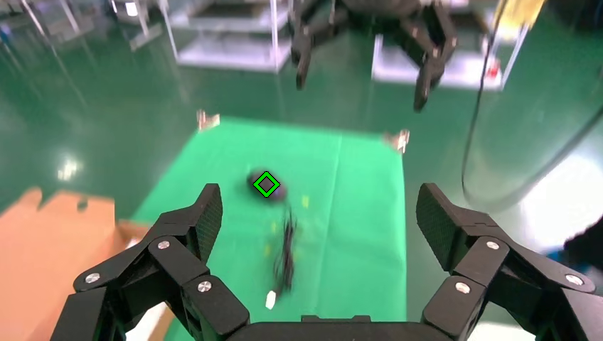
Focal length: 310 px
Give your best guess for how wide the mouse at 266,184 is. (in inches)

About 2.2 inches

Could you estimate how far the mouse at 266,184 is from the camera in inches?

About 26.6 inches

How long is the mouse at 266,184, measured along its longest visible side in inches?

About 3.8 inches

